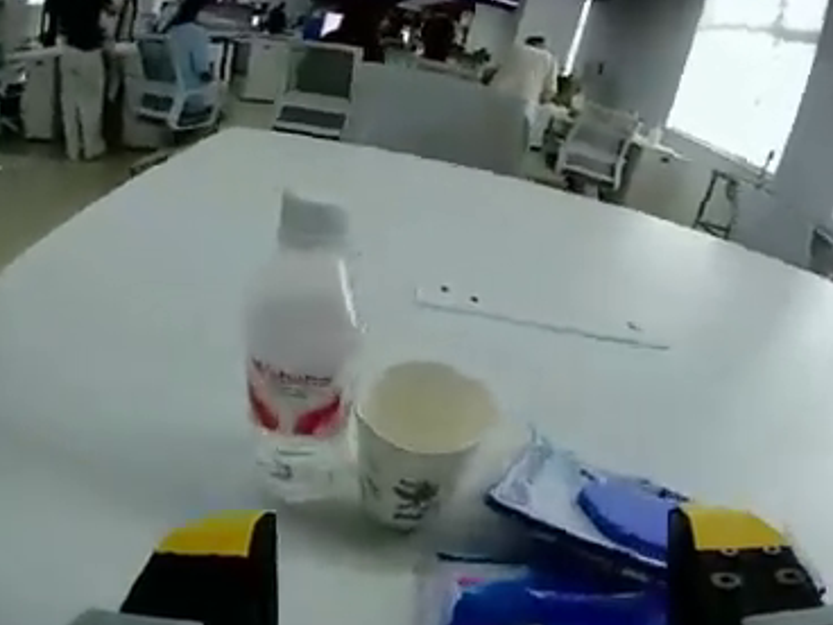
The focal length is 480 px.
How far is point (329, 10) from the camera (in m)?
2.864
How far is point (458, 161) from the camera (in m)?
1.193
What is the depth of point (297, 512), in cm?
24.2
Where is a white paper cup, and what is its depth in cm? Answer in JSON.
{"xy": [424, 413], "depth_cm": 23.2}
